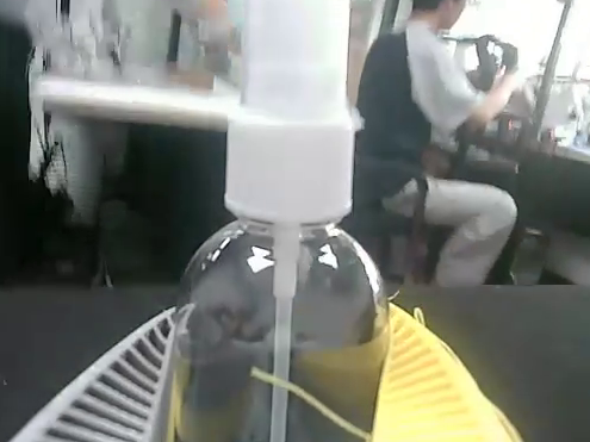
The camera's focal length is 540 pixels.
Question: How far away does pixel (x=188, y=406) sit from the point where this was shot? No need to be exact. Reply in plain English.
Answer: The range from the camera to pixel (x=188, y=406) is 11 cm.

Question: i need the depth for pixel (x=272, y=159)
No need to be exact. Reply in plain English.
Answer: From the viewpoint of this photo, pixel (x=272, y=159) is 9 cm away.

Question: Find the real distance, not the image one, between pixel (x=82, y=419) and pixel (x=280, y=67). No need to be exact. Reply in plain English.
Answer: Straight-line distance, pixel (x=82, y=419) to pixel (x=280, y=67): 7 cm.

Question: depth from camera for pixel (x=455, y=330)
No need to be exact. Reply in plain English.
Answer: In camera coordinates, pixel (x=455, y=330) has a depth of 36 cm.

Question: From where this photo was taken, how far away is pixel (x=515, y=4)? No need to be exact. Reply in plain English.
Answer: Along the camera's viewing axis, pixel (x=515, y=4) is 235 cm out.

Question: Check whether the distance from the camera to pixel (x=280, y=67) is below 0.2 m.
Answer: yes

